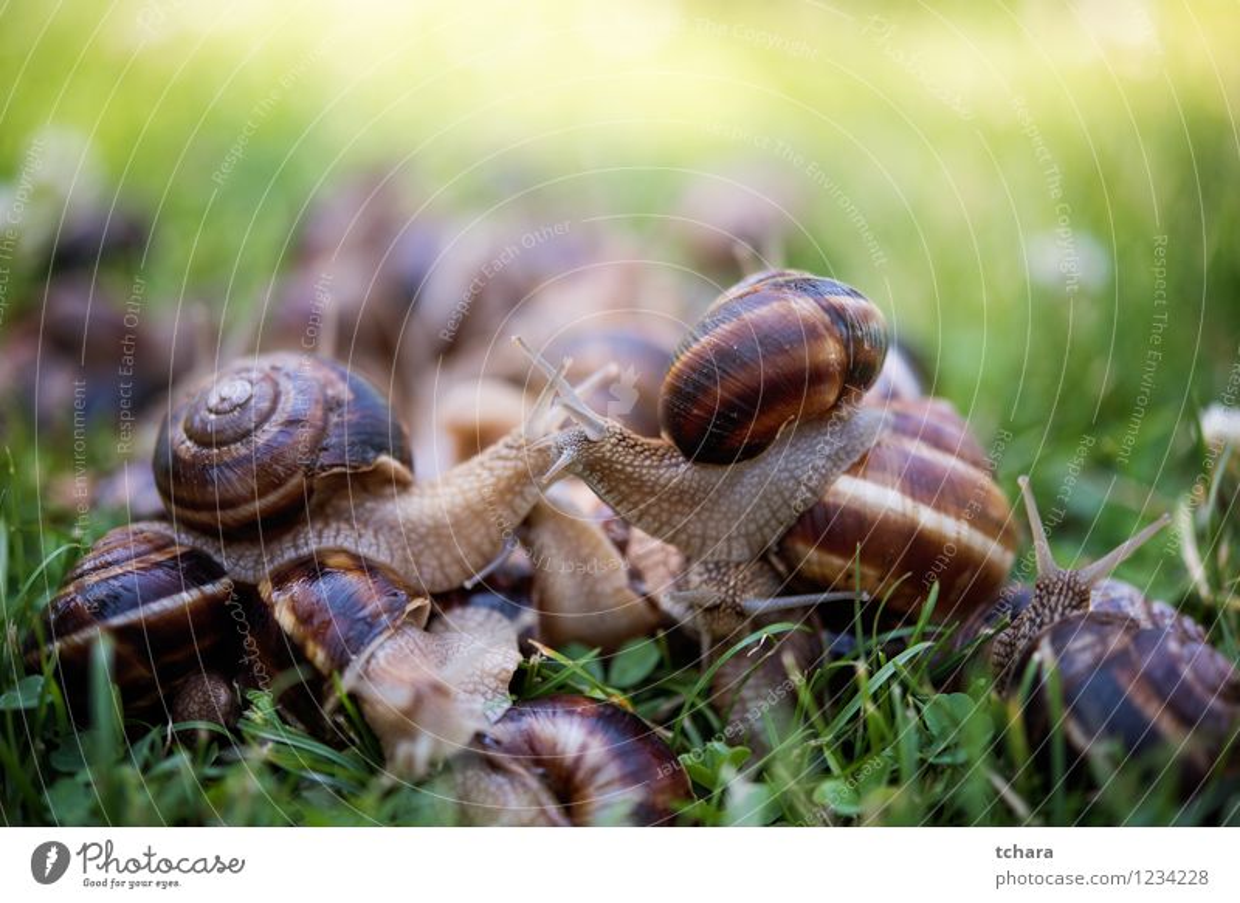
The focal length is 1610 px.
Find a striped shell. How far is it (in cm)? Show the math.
Pixel: (272, 440)
Opposite edges: (157, 474), (386, 403)
Size in the image = √((386 − 157)² + (474 − 403)²) = 240 px
Actual size ≈ 3.6 cm
Distance from the camera = focal length × actual size / size in the image = 1610 × 3.6 / 240 = 24.1 cm
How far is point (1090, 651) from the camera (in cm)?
21.8
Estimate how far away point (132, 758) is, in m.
0.228
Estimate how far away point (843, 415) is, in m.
0.249
